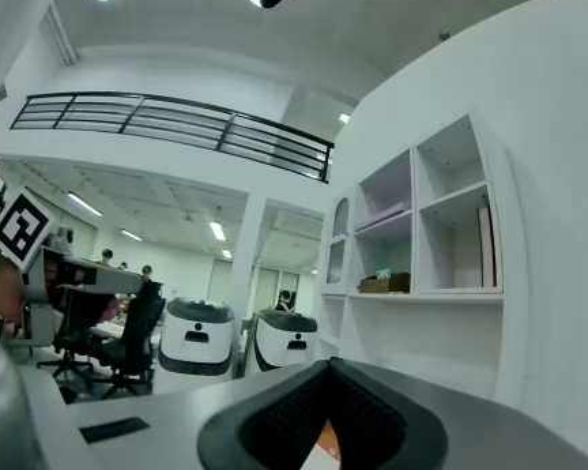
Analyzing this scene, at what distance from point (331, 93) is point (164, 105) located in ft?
10.461

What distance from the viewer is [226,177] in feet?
8.539

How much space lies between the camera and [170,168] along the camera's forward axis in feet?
8.036

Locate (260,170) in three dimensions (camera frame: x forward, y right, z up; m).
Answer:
(2.741, -0.458, 0.857)

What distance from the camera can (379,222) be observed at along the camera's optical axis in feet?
2.868

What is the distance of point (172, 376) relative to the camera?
1.181 meters

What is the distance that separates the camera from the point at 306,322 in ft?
5.421

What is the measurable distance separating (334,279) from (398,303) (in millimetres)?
378

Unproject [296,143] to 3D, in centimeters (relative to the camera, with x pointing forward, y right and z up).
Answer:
(326.7, 0.2, 150.0)

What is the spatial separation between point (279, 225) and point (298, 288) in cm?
267.4

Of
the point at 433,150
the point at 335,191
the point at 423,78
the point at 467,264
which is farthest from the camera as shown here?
the point at 335,191

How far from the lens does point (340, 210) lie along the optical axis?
127.4 centimetres

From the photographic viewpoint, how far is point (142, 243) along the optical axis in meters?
5.992

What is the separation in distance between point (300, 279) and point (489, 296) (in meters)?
5.672

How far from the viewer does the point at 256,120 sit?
3218 mm

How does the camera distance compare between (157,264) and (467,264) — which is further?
(157,264)

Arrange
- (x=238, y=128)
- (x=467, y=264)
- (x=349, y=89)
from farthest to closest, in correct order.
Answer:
(x=349, y=89) > (x=238, y=128) > (x=467, y=264)

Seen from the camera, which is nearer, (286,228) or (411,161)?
(411,161)

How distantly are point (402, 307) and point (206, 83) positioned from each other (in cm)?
467.2

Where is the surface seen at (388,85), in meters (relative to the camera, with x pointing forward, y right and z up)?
(1.868, 0.979, 1.712)

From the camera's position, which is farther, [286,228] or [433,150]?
[286,228]

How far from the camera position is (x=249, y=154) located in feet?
10.094

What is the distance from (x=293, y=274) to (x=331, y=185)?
3.658 meters
